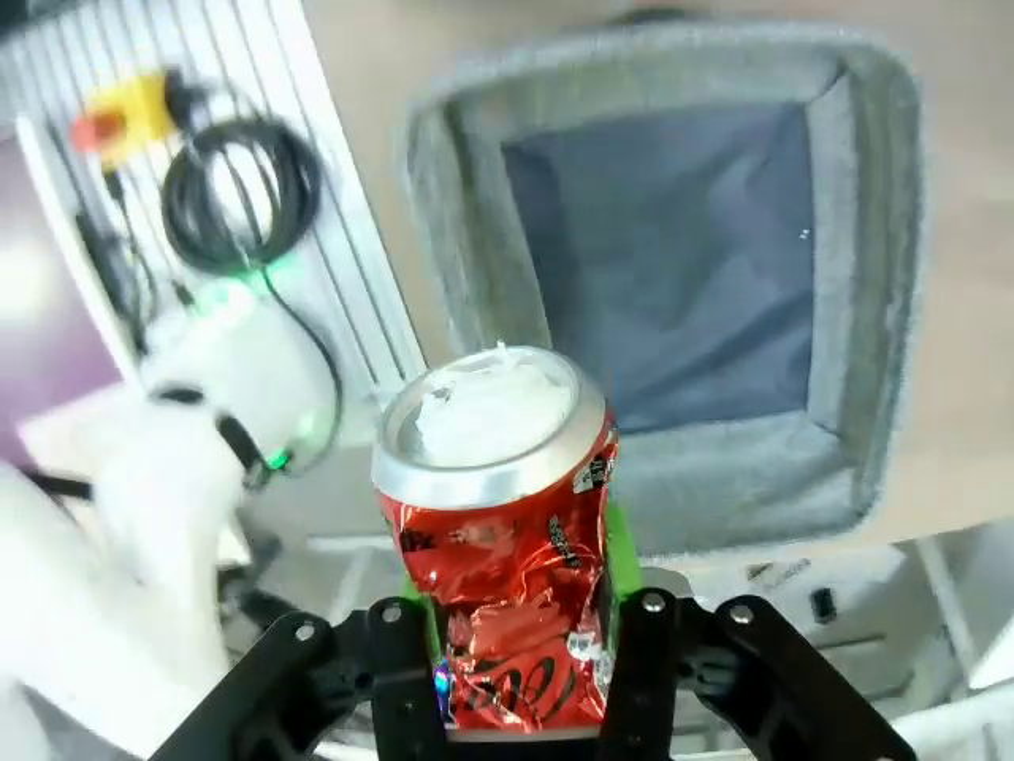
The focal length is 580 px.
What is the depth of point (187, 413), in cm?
38.6
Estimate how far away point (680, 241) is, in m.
0.30
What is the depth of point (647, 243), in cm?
30.2
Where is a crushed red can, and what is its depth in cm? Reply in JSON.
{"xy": [495, 516], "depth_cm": 10.4}
